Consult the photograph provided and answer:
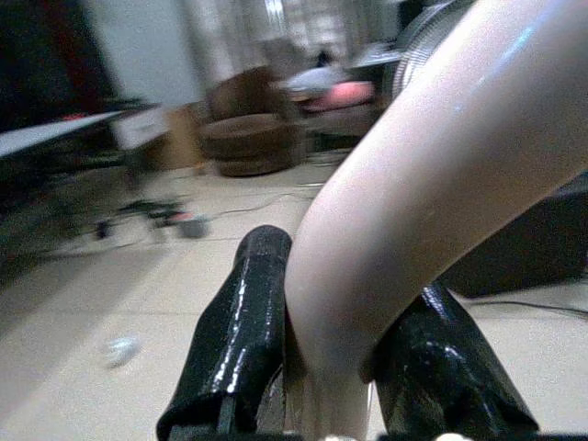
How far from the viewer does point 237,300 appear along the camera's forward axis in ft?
0.20

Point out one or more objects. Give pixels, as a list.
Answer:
- long dustpan handle (413,211)

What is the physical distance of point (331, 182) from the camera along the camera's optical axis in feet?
0.21

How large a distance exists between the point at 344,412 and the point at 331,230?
0.04 metres

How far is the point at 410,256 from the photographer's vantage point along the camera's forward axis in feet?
0.18

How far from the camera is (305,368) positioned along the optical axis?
0.220 feet

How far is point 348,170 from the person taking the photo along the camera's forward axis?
0.199 ft

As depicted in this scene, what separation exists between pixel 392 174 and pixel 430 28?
112.5cm

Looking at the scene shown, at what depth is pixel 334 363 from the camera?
0.07 metres

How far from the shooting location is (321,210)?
0.203 feet

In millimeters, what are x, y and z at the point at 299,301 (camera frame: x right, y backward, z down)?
(1, -63, 15)

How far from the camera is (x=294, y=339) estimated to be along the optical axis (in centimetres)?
6.5

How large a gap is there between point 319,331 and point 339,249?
1.5cm

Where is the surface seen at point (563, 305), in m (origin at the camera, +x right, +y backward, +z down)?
(0.729, -1.009, 0.243)
